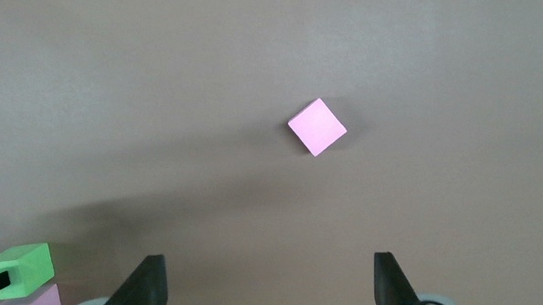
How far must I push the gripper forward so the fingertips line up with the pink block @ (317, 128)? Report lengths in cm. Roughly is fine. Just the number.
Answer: 35
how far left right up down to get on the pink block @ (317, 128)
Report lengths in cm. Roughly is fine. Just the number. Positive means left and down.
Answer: -5, -2
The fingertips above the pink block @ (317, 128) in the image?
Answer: no
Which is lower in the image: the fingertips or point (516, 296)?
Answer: point (516, 296)
